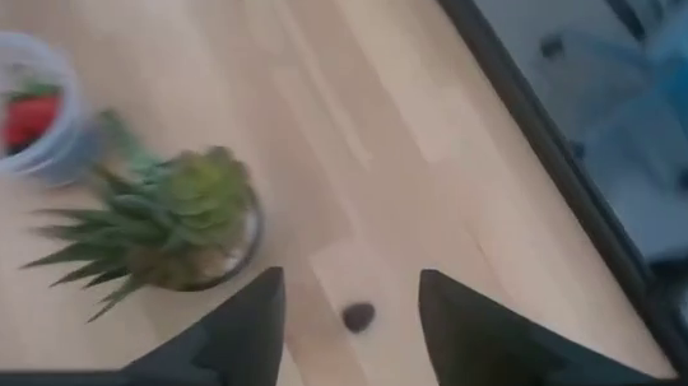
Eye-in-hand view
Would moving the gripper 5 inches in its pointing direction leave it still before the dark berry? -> yes
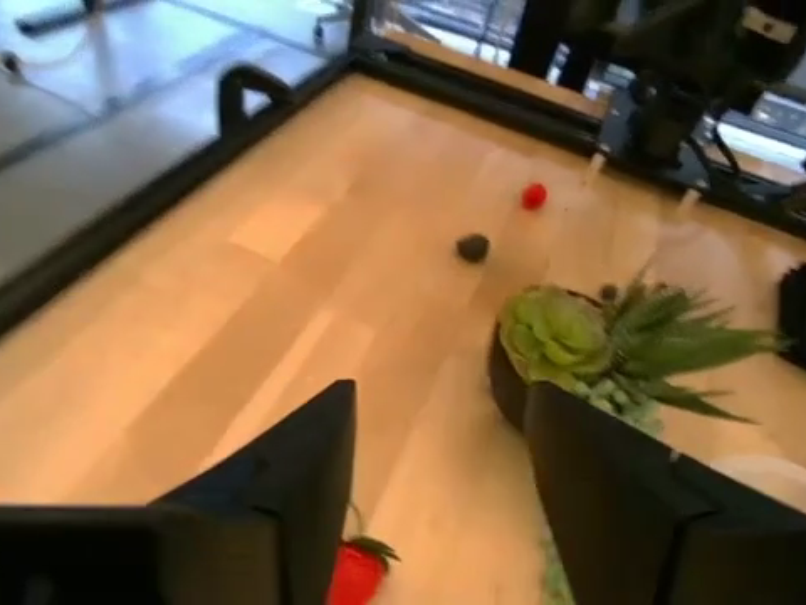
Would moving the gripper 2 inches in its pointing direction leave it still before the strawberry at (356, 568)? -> yes
